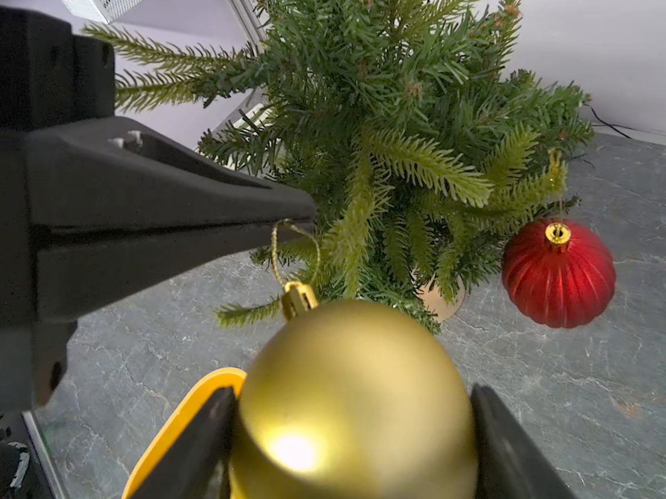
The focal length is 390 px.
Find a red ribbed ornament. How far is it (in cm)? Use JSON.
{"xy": [559, 276], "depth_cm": 19.7}
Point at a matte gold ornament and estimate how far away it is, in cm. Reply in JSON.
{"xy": [353, 414], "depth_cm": 7.2}
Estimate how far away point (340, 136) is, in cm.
25.6
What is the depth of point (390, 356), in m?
0.08
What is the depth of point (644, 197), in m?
0.44
